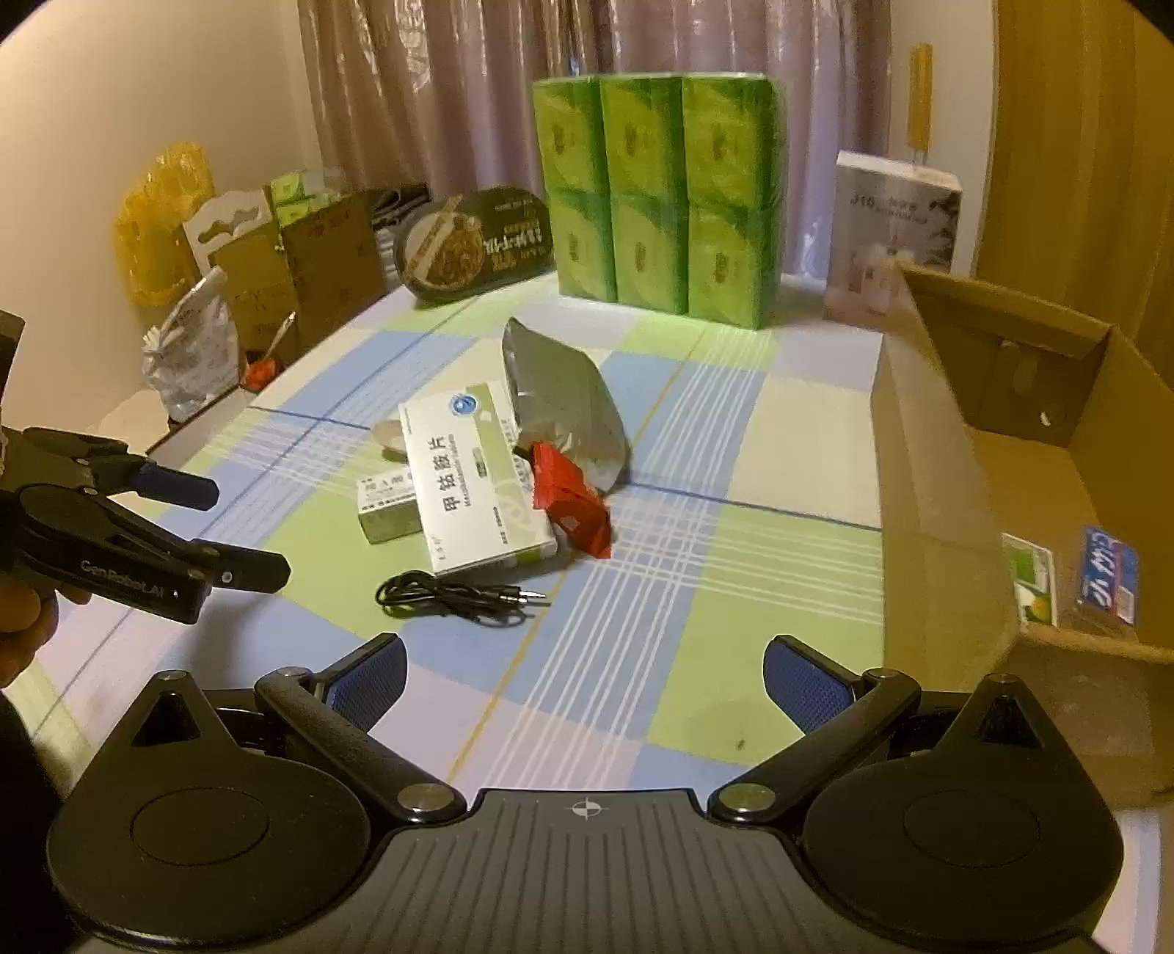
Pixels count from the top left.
Can you estimate how wide the red snack packet @ <572, 505> actually is? I need it in centimeters. A rough figure will do. Tell me briefly.
=> Close to 3 centimetres.
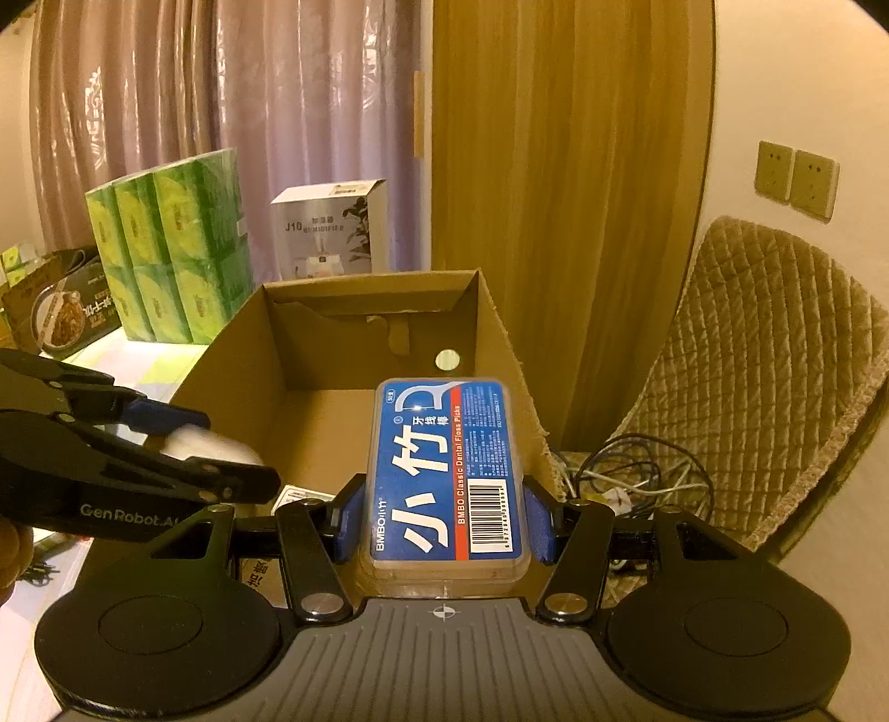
Can you estimate how wide the blue label @ <443, 502> actually is? I need it in centimeters. A rough figure will do. Tell me briefly.
=> Close to 4 centimetres.
